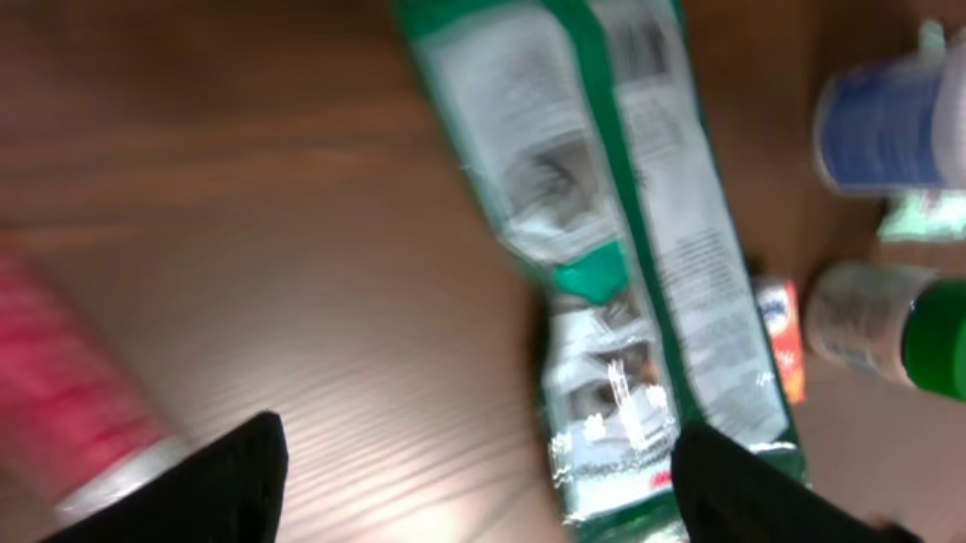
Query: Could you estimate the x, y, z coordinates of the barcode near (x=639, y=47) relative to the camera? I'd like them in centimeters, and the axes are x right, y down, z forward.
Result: (7.1, -10.6, 22.9)
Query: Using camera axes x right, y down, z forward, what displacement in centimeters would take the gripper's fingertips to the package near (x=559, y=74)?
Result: (3.3, -12.1, 11.9)
